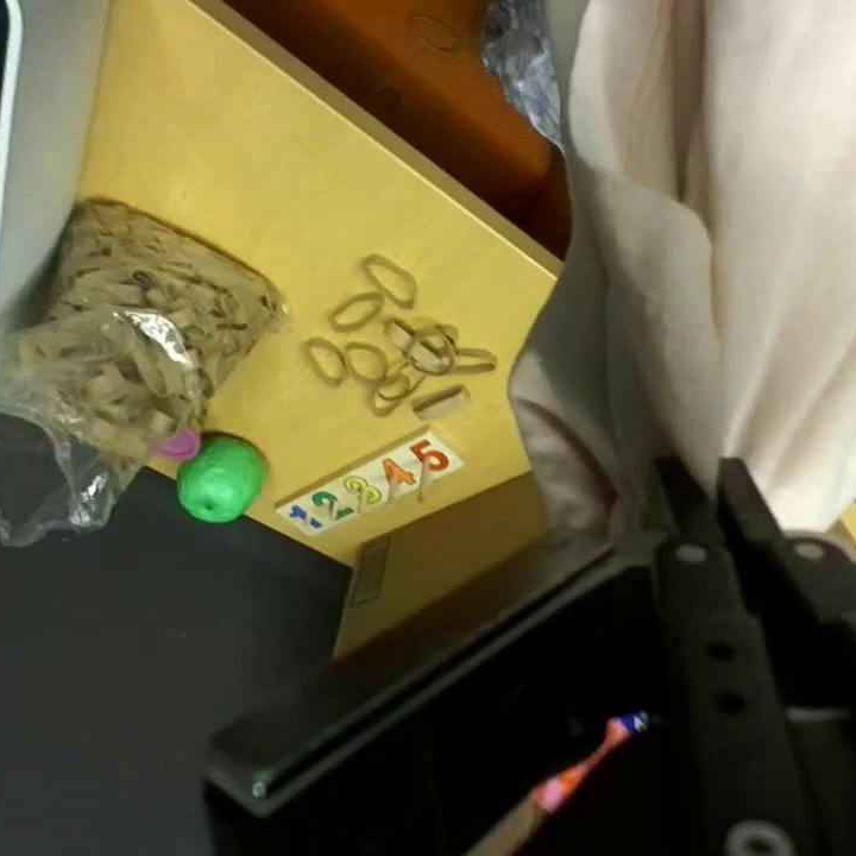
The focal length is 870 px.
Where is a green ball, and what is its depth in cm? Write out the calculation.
Location: (221, 478)
Endpoints: (189, 514), (254, 446)
Apparent size = √((254 − 189)² + (514 − 446)²) = 94 px
True size ≈ 8.5 cm
Depth = focal length × true size / apparent size = 870 × 8.5 / 94 = 78.7 cm
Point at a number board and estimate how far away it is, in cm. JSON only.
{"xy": [371, 482], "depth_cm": 88.3}
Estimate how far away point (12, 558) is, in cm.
78.0
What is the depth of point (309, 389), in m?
0.806
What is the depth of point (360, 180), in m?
0.655
